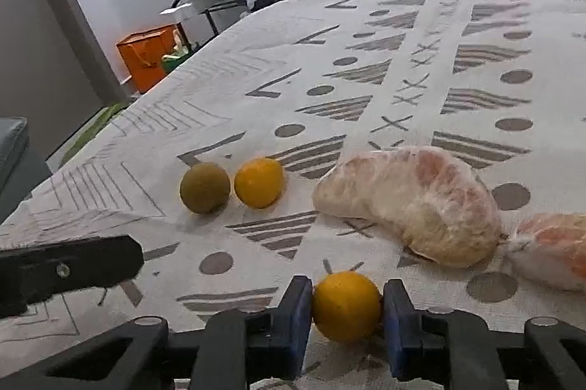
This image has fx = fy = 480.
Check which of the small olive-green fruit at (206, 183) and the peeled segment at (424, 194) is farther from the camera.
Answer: the small olive-green fruit
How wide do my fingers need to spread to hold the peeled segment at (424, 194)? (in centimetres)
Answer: 4.1 cm
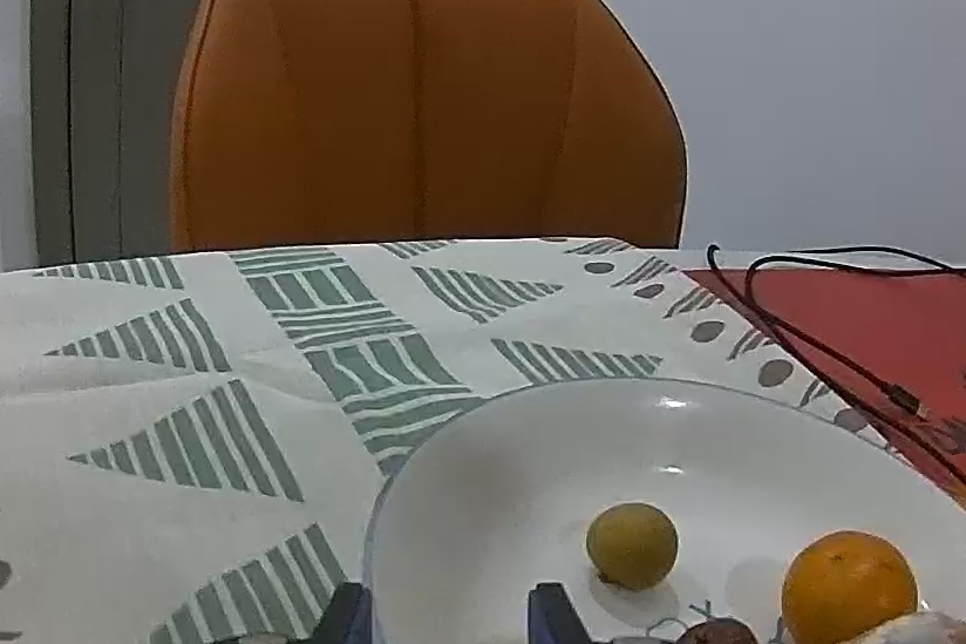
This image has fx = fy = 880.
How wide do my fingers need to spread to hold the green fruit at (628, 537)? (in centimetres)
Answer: 2.7 cm
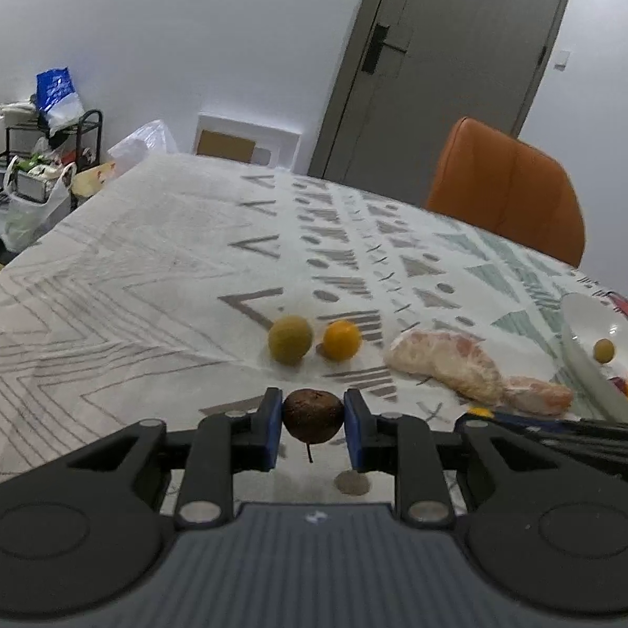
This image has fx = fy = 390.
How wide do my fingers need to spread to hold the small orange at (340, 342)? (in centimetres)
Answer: 2.2 cm
